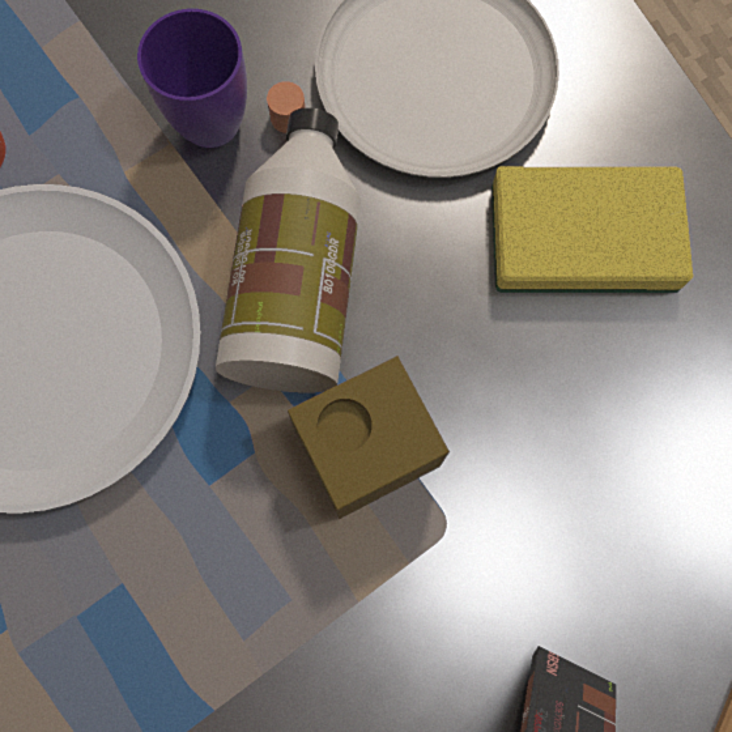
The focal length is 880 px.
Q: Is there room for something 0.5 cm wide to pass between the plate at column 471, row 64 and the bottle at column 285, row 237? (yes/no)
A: Yes
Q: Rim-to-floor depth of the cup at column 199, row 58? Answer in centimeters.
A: 6.7
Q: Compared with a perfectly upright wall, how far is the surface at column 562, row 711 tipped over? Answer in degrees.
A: 39
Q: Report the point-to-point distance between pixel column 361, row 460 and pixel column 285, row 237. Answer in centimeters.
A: 12.6
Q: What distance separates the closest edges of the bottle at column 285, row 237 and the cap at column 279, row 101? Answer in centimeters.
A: 1.1
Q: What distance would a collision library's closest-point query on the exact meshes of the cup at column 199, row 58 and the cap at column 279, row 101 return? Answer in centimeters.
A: 1.3
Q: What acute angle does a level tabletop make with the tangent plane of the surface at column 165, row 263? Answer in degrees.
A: 34
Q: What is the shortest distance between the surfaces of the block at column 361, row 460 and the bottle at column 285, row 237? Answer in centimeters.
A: 0.5
